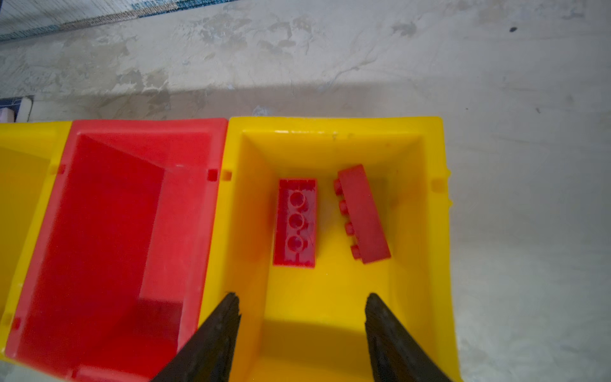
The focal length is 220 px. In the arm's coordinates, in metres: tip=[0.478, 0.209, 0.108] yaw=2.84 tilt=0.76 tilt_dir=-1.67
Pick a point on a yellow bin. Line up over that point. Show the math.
Yellow bin: pixel (302, 340)
Where the gripper would land: (318, 284)
Gap right in the picture ≈ -0.013 m
Gap up in the picture ≈ -0.038 m
Picture right, in the arm's axes = (cos(yaw), sin(yaw)) = (cos(2.84), sin(2.84)) = (-0.955, 0.297)
Picture up, in the arm's axes = (-sin(yaw), cos(yaw)) = (-0.297, -0.955)
Move = gap right · picture right + gap up · picture up = -0.013 · (-0.955, 0.297) + (-0.038) · (-0.297, -0.955) = (0.024, 0.032) m
Target = tip + move = (0.478, 0.209) + (0.024, 0.032) = (0.502, 0.241) m
Distance to move = √(0.024² + 0.032²) = 0.040 m
Lined up before moving (within 0.02 m)? 0.040 ≥ 0.02, so no
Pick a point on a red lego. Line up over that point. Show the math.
Red lego: pixel (363, 227)
Where the gripper would land: (318, 284)
Gap right in the picture ≈ 0.035 m
Gap up in the picture ≈ 0.038 m
Picture right, in the arm's axes = (cos(yaw), sin(yaw)) = (cos(2.84), sin(2.84)) = (-0.955, 0.297)
Picture up, in the arm's axes = (-sin(yaw), cos(yaw)) = (-0.297, -0.955)
Move = gap right · picture right + gap up · picture up = 0.035 · (-0.955, 0.297) + 0.038 · (-0.297, -0.955) = (-0.045, -0.026) m
Target = tip + move = (0.478, 0.209) + (-0.045, -0.026) = (0.433, 0.183) m
Distance to move = √((-0.045)² + (-0.026)²) = 0.052 m
Lined up before moving (within 0.02 m)? 0.052 ≥ 0.02, so no
